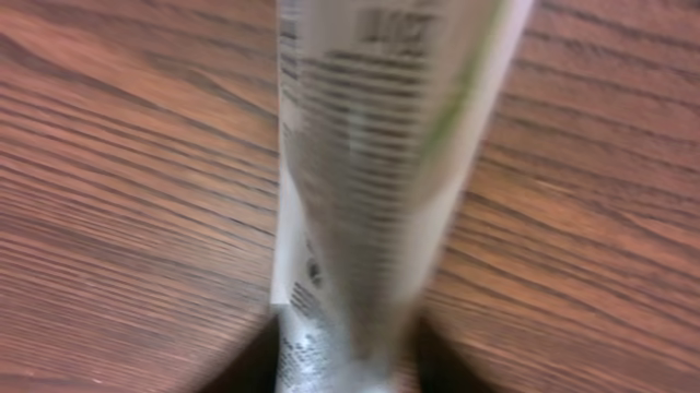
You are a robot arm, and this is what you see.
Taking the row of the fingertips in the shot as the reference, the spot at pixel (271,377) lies below it.
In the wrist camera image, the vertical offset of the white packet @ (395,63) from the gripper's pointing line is 2.5 inches up.
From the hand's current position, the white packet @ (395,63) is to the right.
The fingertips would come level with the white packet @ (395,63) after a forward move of 1.2 inches.
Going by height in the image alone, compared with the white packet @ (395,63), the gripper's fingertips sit lower.
